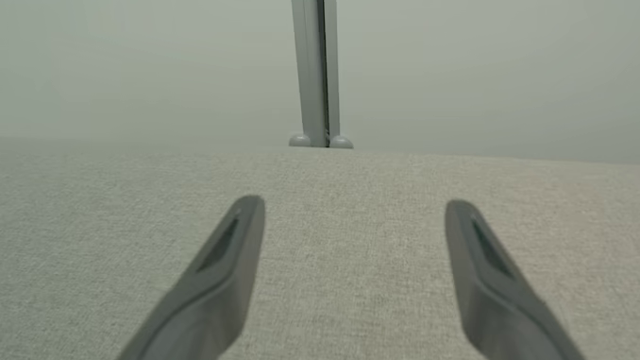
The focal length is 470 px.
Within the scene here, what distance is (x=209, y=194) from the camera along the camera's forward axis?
1.248 ft

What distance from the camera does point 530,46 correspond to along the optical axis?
623mm

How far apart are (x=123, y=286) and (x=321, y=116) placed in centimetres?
52.3

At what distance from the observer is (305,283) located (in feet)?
0.901

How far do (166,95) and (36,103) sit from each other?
10.85 inches

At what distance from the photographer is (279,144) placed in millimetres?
806

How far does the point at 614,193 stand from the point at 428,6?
38.8cm

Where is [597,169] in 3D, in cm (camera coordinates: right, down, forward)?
(25.2, -1.0, 39.8)

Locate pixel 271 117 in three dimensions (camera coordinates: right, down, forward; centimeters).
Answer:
(-8.1, -10.5, 78.2)

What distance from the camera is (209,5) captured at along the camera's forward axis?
2.345 feet

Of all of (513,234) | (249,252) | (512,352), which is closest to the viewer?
(512,352)

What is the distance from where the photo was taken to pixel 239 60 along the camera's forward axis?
0.746 metres

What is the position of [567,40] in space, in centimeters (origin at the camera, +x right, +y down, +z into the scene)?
(34.0, -19.3, 60.6)

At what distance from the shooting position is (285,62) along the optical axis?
73.1cm

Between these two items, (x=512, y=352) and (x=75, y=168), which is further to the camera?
(x=75, y=168)

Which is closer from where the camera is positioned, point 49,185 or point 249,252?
point 249,252

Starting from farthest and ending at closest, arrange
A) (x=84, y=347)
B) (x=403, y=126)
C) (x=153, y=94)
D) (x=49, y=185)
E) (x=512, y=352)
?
1. (x=153, y=94)
2. (x=403, y=126)
3. (x=49, y=185)
4. (x=84, y=347)
5. (x=512, y=352)

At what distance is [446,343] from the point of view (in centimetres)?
22.9

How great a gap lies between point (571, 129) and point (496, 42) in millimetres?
178

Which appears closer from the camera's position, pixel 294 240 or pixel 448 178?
pixel 294 240

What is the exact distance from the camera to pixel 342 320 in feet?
0.811

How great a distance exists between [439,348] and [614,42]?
567 millimetres

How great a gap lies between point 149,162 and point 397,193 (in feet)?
0.784
